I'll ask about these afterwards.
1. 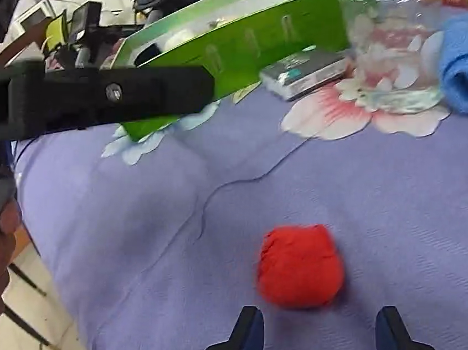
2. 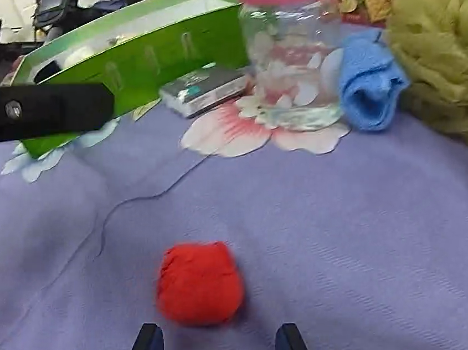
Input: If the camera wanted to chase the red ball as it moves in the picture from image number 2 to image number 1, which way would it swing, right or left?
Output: Right.
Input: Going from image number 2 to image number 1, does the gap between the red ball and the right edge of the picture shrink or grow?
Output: Shrink.
